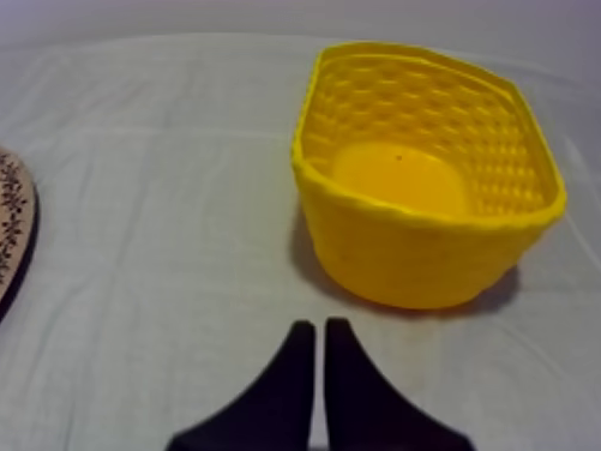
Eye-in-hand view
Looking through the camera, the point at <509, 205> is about thirty-four centimetres away.
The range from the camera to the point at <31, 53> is fifty-five centimetres.
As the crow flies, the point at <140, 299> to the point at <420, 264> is nineteen centimetres.
